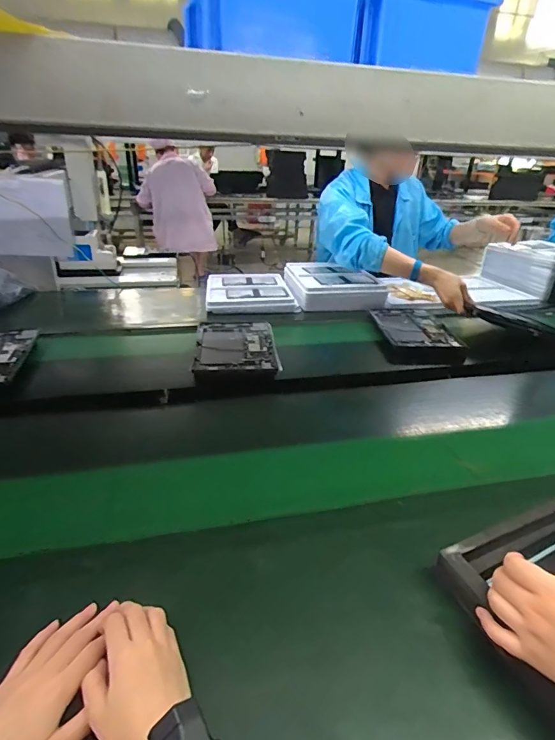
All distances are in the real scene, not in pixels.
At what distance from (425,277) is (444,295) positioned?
69mm

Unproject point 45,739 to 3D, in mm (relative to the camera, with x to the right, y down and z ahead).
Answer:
(-167, 266, 309)

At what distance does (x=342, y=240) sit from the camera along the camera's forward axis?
124.1cm

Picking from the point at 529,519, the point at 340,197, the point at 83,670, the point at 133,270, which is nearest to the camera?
the point at 83,670

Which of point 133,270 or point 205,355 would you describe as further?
point 133,270

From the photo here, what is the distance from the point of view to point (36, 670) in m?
0.344

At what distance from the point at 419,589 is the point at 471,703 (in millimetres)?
96

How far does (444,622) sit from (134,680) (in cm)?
28.3

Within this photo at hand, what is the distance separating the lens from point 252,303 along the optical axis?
1160 mm

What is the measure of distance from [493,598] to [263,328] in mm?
721

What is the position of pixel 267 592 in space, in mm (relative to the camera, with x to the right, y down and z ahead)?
(-10, 224, 433)

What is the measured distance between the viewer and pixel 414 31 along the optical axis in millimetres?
596

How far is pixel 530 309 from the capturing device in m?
1.225

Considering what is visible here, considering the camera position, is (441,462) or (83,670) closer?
(83,670)

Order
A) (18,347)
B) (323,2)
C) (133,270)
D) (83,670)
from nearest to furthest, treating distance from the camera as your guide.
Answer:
(83,670) → (323,2) → (18,347) → (133,270)

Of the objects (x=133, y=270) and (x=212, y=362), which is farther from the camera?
(x=133, y=270)

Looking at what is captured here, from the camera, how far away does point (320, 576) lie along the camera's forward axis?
44.6cm

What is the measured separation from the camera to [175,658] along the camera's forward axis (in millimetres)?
356

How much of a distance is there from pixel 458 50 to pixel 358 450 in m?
0.595

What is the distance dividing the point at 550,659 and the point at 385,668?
0.135m

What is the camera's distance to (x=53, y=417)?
0.740 metres

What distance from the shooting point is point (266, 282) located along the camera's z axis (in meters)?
1.319

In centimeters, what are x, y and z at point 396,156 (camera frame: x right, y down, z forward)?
(36.1, -64.7, 130.4)
